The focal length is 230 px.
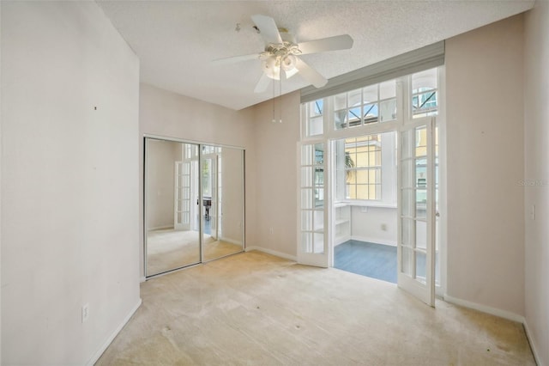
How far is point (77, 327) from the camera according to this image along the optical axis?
1521 millimetres

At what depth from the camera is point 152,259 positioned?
328cm

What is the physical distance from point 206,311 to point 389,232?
411 centimetres

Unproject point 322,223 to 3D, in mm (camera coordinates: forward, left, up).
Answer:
(3697, -779, -655)

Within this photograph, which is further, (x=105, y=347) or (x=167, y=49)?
(x=167, y=49)

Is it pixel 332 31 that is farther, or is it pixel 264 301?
pixel 264 301

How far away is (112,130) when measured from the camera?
1.97m

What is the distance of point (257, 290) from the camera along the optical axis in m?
2.81

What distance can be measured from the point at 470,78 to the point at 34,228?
3.72m

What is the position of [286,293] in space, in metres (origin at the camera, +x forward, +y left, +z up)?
(2.75, -0.15, -1.32)

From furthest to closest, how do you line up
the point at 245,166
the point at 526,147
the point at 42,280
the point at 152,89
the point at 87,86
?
the point at 245,166 → the point at 152,89 → the point at 526,147 → the point at 87,86 → the point at 42,280

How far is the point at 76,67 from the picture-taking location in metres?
1.52

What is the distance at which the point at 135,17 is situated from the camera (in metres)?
1.88

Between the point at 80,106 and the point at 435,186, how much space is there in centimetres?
316

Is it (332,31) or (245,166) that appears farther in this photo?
(245,166)

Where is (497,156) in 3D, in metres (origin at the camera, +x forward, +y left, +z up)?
(2.23, -2.16, 0.25)

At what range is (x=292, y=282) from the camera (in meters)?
3.06

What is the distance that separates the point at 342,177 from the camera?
5777mm

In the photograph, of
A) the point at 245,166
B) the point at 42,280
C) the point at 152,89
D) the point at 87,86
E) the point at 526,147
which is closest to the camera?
the point at 42,280

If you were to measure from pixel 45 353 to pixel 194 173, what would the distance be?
8.84 feet

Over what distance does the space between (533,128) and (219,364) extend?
305 cm

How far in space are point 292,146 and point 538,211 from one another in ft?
9.53

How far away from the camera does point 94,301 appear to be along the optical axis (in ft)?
5.63
